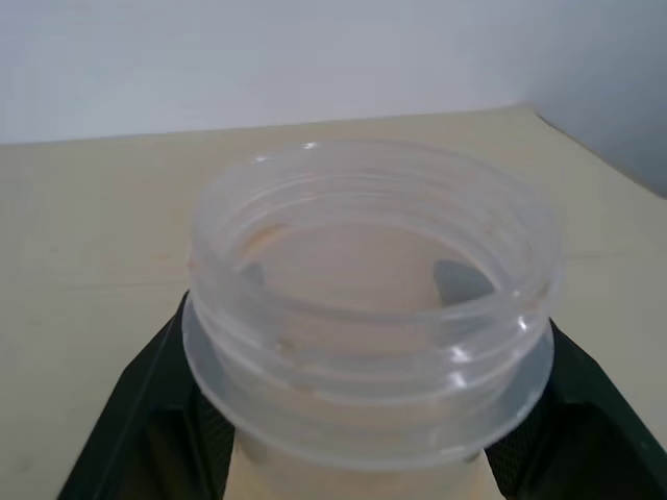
Q1. Find the distance between pixel (584, 381) and the camera. (in cm) A rough figure will do. Digits only.
A1. 7

Q2. How far is pixel (211, 395) to pixel (584, 381)? (in cm) A rough figure will do. Digits only.
A2. 6

Q3. What's the distance to pixel (196, 395) from the camera position? (in cm) A rough figure will do. Digits only.
A3. 6

Q4. Taking 10cm as the threshold, is pixel (211, 395) beyond it from the camera?
A4. No.

Q5. Guess how far pixel (626, 425) is from the lens. (in cm) A rough figure will do. Digits only.
A5. 6

Q6. How far is pixel (176, 376) from where the picture was taken? (in cm) A rough figure will do. Digits only.
A6. 6

Q7. Quick one: depth of pixel (500, 467)? (in cm) A rough figure will do. Digits only.
A7. 7

Q8. Let me know the depth of pixel (643, 435). (in cm) A rough figure will do. Digits only.
A8. 6

